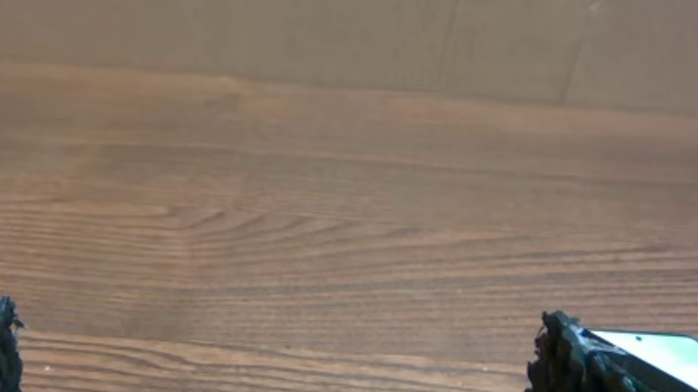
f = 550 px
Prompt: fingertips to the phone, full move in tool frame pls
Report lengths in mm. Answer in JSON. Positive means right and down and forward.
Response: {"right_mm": 220, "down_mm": 163, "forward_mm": 153}

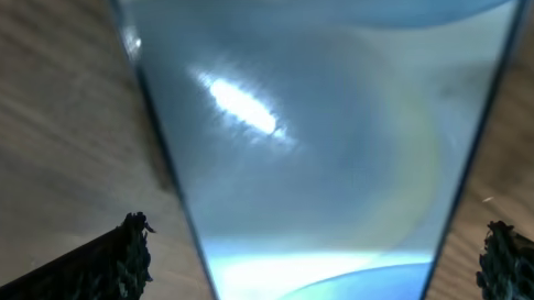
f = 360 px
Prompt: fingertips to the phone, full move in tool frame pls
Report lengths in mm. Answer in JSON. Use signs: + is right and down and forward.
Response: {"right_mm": 1, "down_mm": -55, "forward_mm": 7}

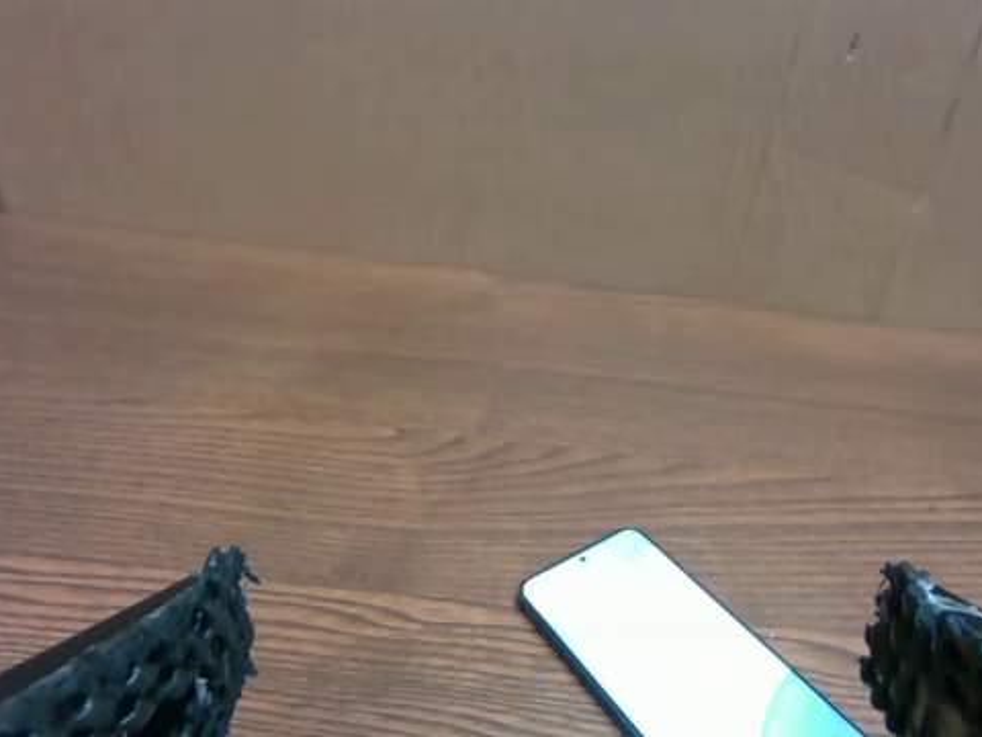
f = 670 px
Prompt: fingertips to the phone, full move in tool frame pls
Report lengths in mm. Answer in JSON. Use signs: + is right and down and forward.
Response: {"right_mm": 44, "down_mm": 158, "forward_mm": 121}

